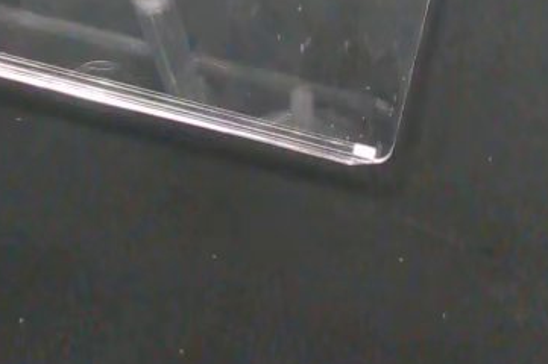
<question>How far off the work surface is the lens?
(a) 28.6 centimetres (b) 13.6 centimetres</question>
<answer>a</answer>
